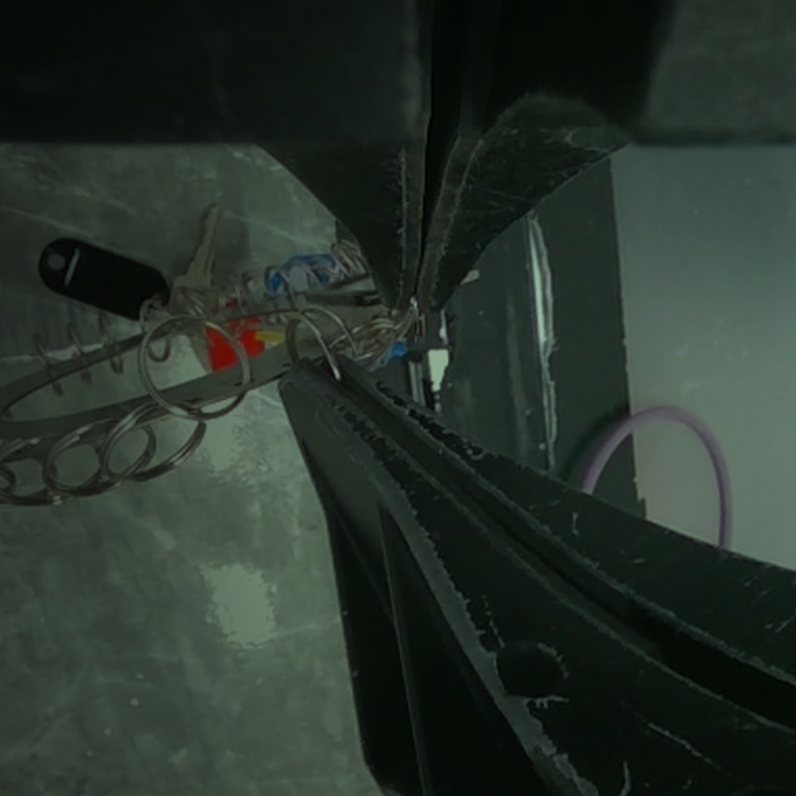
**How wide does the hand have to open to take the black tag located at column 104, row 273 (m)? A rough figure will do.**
roughly 0.02 metres

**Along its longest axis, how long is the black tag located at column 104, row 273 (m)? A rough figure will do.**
roughly 0.04 metres

